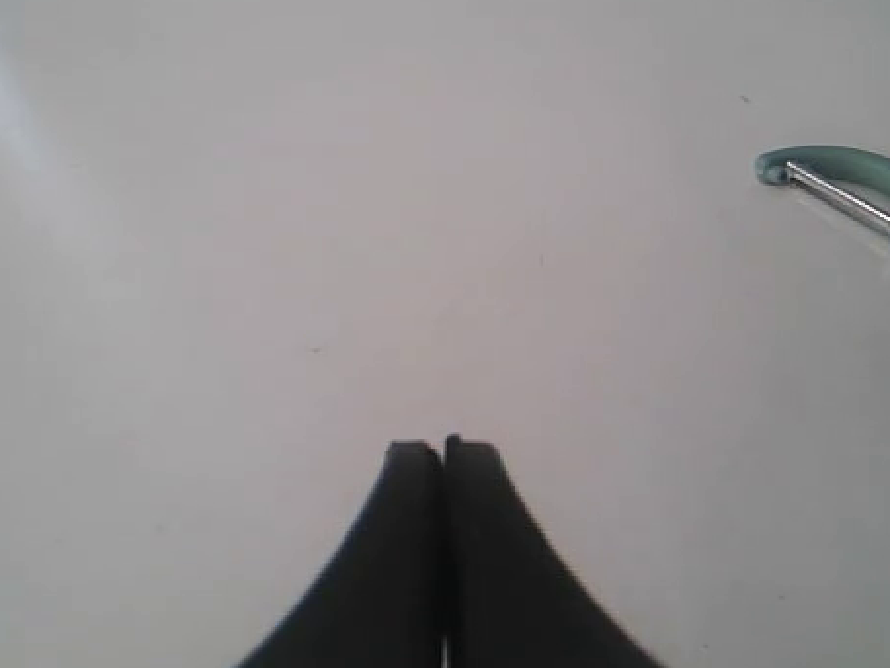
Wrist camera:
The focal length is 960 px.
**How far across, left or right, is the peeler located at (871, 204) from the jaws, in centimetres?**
Right 15.4 centimetres

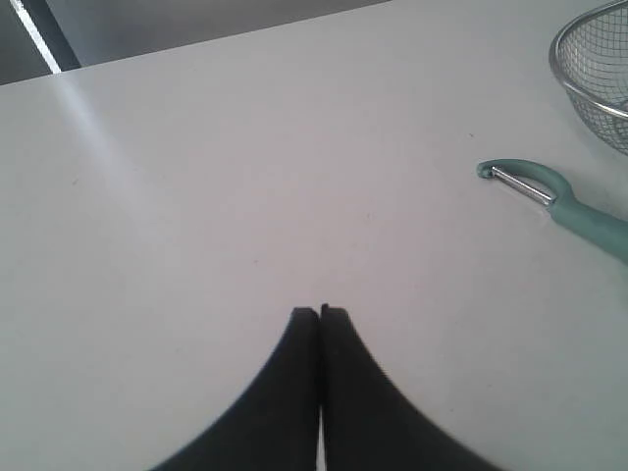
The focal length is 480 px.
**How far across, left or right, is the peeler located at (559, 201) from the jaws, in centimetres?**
Right 16.0 centimetres

